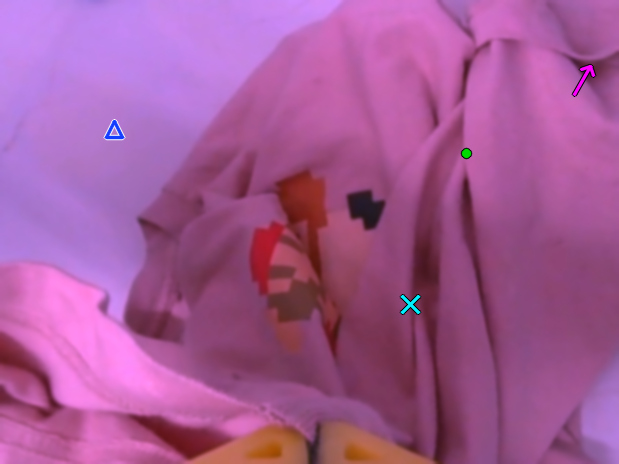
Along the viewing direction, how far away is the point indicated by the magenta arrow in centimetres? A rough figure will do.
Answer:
26
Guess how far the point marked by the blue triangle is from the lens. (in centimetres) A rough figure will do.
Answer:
44
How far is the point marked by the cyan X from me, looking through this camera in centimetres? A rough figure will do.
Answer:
25
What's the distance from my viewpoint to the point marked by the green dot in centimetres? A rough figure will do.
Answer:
25
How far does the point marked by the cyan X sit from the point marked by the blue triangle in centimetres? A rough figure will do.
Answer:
29
